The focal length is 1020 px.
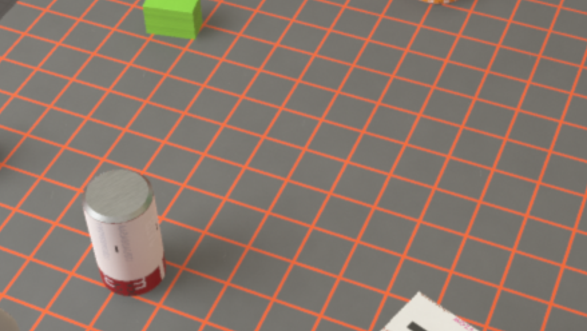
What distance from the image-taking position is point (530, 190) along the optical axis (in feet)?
3.589

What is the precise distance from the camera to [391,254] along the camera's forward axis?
1.037 m

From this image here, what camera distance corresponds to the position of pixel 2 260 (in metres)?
1.034

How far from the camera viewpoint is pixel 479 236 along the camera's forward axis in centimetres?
105.1
